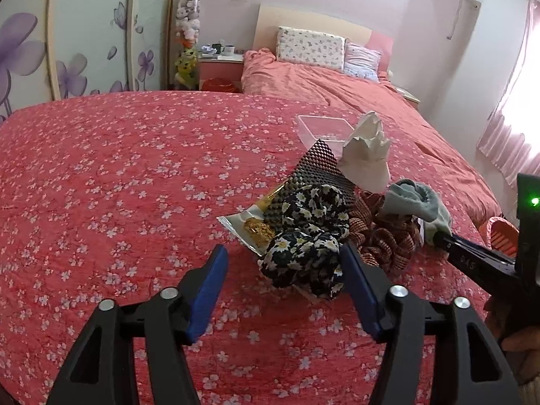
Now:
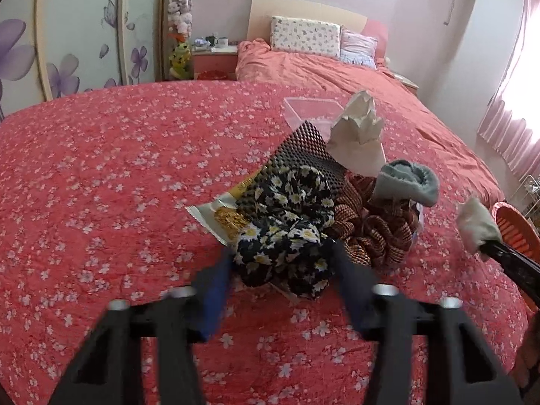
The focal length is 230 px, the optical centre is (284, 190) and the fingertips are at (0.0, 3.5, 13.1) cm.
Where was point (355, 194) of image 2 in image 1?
[366, 209]
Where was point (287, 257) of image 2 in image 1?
[314, 263]
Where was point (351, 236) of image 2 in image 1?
[363, 245]
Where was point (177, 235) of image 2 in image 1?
[204, 242]
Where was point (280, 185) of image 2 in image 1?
[304, 201]
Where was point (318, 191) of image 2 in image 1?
[336, 207]
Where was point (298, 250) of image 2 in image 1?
[321, 258]
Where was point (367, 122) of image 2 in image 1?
[376, 143]
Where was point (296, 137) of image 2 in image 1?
[311, 155]
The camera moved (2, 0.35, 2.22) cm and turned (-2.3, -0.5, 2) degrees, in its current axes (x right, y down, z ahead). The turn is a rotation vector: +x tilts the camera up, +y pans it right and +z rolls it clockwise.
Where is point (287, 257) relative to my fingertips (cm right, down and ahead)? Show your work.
Same point in image 1: (314, 263)
Lens distortion: small
Without the rotation = (314, 263) rotated by (2.3, 0.5, -2) degrees = (318, 252)
Parallax in x = 318 - 287 = 31 px
Pixels from centre = 318 - 284 = 34 px
Depth = (focal length * move right - pixels from centre * move ahead) / parallax = (230 * 2 - 34 * 2.22) / 31 = (460 - 75.48) / 31 = 384.52 / 31 = 12.4 cm
Right of the camera = (x - centre x) * depth / focal length = (287 - 284) * 12.4 / 230 = 0.2 cm
Down from the camera = (y - centre y) * depth / focal length = (257 - 190) * 12.4 / 230 = 3.6 cm
From the fingertips = (right, down, depth) - fingertips = (0.2, 3.6, 12.4) - (0.0, 3.5, 13.1) = (0.2, 0.1, -0.7) cm
Would closing now pinch that exact spot? yes
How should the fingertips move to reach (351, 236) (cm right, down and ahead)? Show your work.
Same point in image 1: (363, 245)
Lens distortion: too large to triangulate
Depth ~ 16.8 cm
Right of the camera ~ 5.1 cm
Down from the camera ~ 3.5 cm
From the fingertips = (right, down, depth) - fingertips = (5.1, 3.5, 16.8) - (0.0, 3.5, 13.1) = (5.1, 0.0, 3.7) cm
Would closing now pinch that exact spot? no
